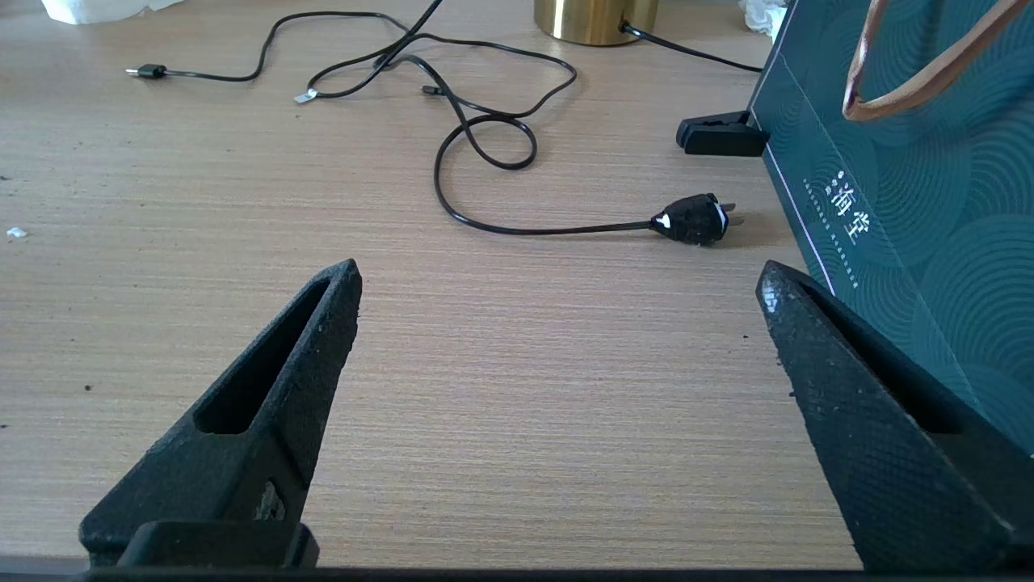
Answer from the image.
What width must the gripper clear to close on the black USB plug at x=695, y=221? Approximately 3.4 cm
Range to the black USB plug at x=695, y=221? Approximately 34.0 cm
